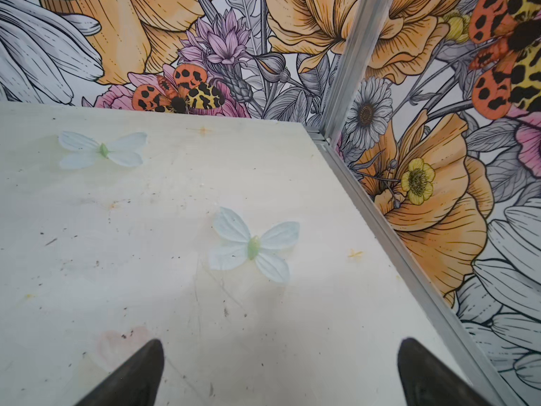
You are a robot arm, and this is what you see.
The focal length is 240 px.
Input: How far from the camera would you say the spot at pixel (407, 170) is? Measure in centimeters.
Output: ~39.0 centimeters
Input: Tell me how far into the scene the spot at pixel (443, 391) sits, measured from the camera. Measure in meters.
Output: ~0.062 meters
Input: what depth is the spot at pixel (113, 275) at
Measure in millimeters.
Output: ~216 millimeters
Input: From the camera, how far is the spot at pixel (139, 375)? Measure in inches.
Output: ~3.0 inches
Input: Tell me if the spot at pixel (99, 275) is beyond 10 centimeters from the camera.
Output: Yep
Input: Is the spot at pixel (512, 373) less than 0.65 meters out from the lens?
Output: Yep
